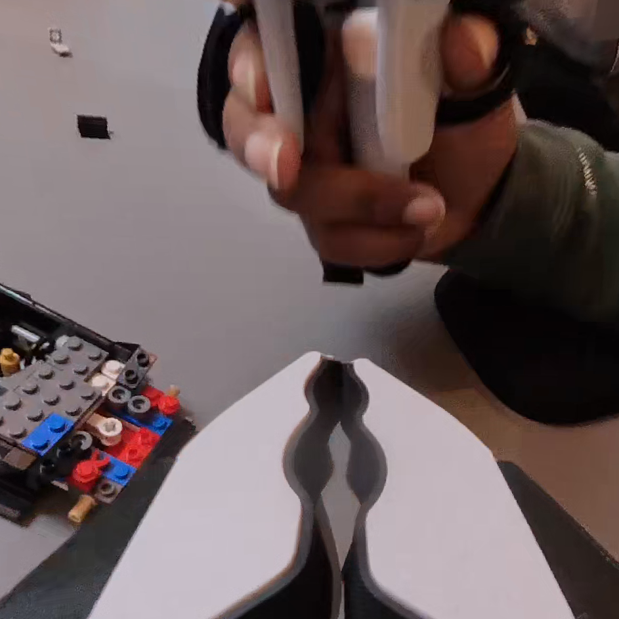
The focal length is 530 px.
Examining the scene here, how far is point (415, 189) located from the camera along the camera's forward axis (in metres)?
0.203

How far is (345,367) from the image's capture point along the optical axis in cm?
12.3

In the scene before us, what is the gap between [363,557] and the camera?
0.069m

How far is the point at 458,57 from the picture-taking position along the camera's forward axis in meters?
0.157

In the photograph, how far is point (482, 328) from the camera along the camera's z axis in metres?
0.312

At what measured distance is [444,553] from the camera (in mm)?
70

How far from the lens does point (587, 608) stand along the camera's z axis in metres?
0.060

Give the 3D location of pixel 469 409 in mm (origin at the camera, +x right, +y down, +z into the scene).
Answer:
(88, 58, 279)

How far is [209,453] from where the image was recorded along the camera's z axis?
0.093 meters

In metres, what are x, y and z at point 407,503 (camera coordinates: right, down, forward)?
(0.016, 0.032, 0.080)

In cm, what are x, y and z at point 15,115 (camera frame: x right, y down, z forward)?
(-16.0, -9.9, 33.2)

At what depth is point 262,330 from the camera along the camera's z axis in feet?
0.897
